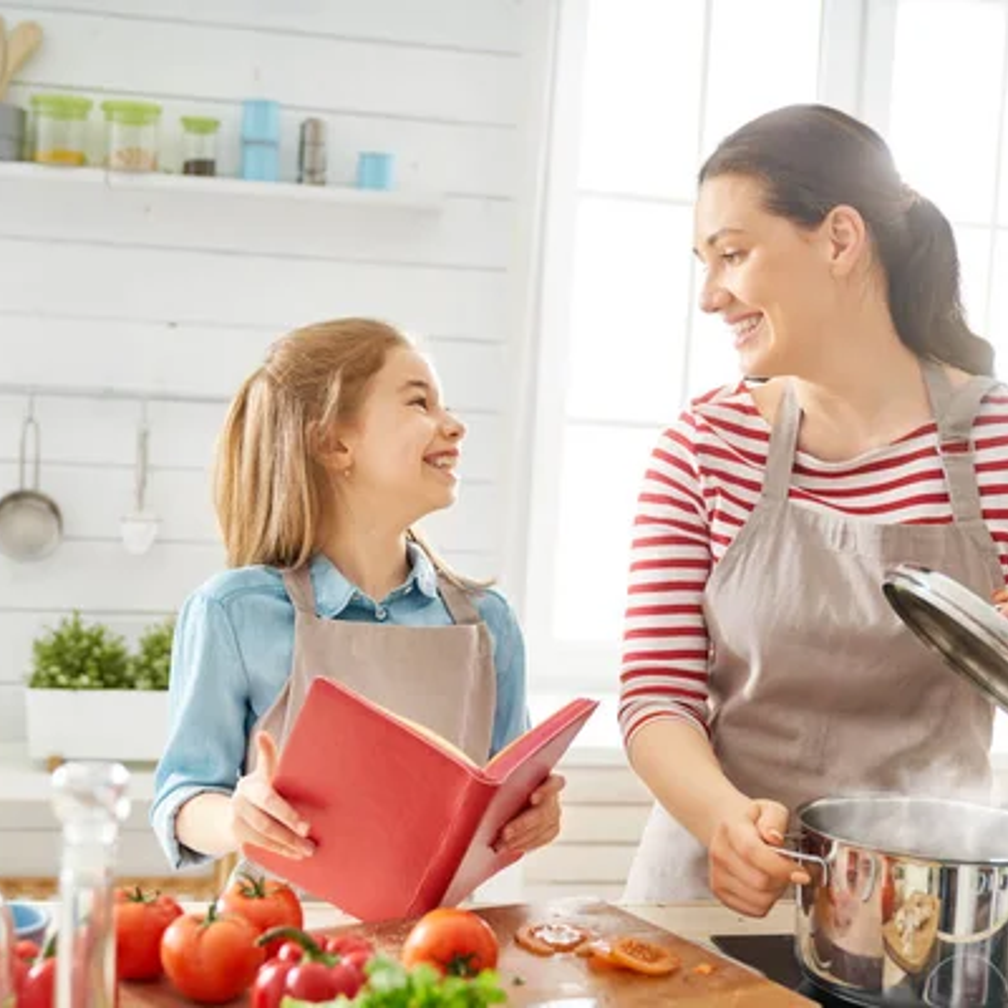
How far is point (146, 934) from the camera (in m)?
1.21
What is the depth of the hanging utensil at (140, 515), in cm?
301.8
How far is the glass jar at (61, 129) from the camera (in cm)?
291.4
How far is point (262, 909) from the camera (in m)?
1.26
